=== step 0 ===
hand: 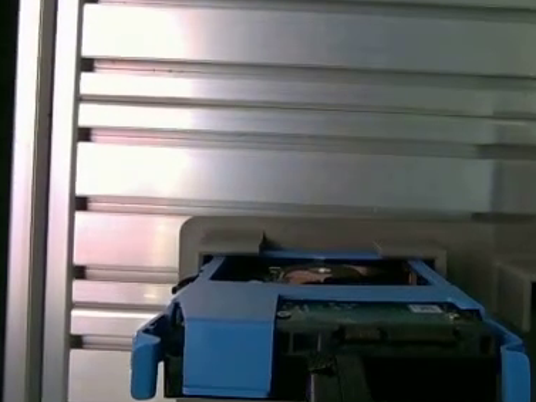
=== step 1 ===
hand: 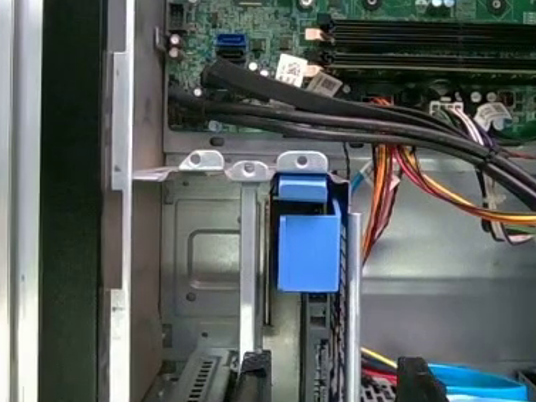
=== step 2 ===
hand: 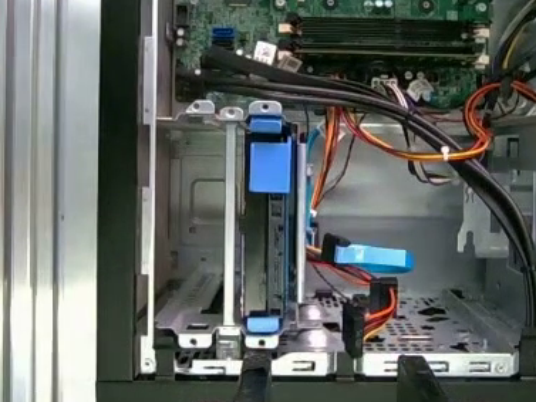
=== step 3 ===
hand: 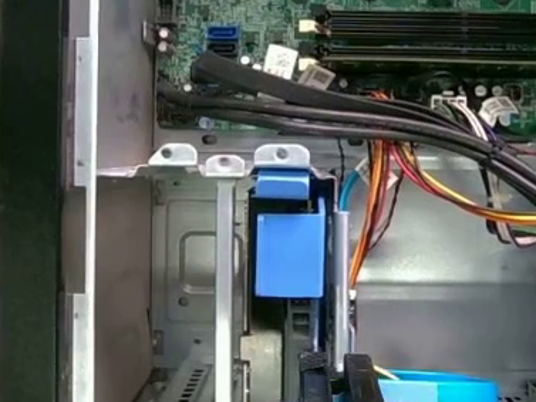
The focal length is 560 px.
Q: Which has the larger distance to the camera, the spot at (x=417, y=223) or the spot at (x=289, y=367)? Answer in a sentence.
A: Looking at the spot at (x=417, y=223) and the spot at (x=289, y=367), the one further back is the spot at (x=417, y=223).
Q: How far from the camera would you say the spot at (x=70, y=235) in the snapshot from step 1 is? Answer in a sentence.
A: The spot at (x=70, y=235) in the snapshot from step 1 appears at a camera distance of 17.8 cm.
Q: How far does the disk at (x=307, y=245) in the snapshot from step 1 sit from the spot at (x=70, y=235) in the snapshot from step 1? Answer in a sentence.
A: A string stretched from the spot at (x=70, y=235) in the snapshot from step 1 to the disk at (x=307, y=245) in the snapshot from step 1 would measure 7.6 cm.
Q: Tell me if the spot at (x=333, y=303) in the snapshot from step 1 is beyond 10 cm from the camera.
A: yes
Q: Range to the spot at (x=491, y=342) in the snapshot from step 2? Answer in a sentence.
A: Seen from the camera, the spot at (x=491, y=342) in the snapshot from step 2 lies at a depth of 33.1 cm.
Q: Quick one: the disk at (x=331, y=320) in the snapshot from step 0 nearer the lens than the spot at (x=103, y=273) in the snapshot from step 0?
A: yes
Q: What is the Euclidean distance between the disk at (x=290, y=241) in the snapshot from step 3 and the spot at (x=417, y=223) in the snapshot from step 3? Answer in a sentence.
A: The real-world distance between the disk at (x=290, y=241) in the snapshot from step 3 and the spot at (x=417, y=223) in the snapshot from step 3 is approximately 17.5 cm.
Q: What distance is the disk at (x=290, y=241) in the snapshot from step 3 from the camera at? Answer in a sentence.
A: Relative to the camera, the disk at (x=290, y=241) in the snapshot from step 3 sits at a depth of 17.8 cm.
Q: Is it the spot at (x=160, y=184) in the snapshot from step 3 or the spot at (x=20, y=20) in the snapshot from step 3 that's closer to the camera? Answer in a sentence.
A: Comparing how far the spot at (x=160, y=184) in the snapshot from step 3 and the spot at (x=20, y=20) in the snapshot from step 3 are from the camera, the nearer is the spot at (x=20, y=20) in the snapshot from step 3.
